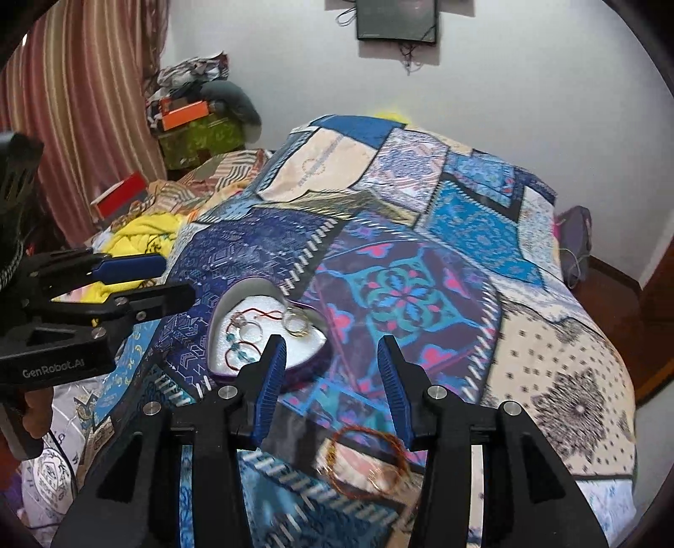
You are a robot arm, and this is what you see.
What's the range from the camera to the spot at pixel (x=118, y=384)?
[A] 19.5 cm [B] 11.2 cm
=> [A] 19.5 cm
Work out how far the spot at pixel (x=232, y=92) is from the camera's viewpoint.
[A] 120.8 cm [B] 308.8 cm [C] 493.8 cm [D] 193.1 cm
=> [A] 120.8 cm
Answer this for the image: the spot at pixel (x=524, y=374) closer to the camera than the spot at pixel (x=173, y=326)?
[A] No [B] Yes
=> [B] Yes
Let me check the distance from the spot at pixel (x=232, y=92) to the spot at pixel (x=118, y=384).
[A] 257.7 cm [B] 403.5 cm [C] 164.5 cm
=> [C] 164.5 cm
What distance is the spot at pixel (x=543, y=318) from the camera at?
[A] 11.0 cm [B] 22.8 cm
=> [B] 22.8 cm
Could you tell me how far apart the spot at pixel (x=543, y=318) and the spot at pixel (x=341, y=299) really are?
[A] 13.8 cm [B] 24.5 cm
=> [B] 24.5 cm
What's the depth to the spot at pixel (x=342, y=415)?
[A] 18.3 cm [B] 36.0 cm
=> [A] 18.3 cm
